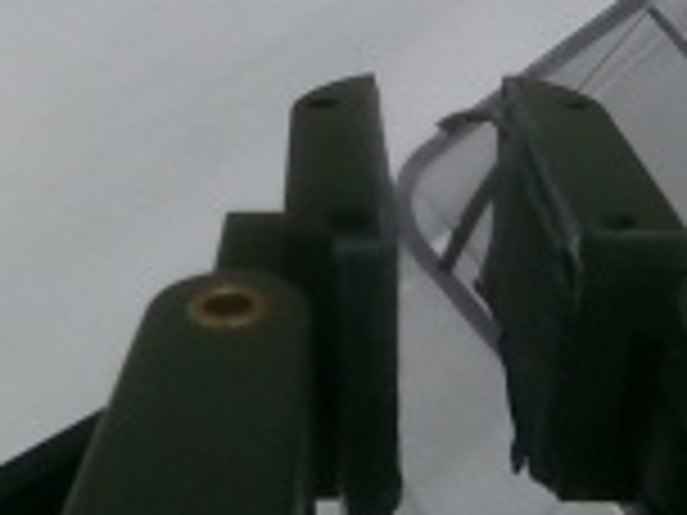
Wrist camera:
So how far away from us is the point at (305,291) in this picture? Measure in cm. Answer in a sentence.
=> The point at (305,291) has a depth from the camera of 8.9 cm.
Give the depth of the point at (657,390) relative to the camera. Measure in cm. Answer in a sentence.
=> The point at (657,390) lies at roughly 8.5 cm from the camera.
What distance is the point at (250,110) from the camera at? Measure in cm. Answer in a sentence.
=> The point at (250,110) appears at a camera distance of 22.5 cm.
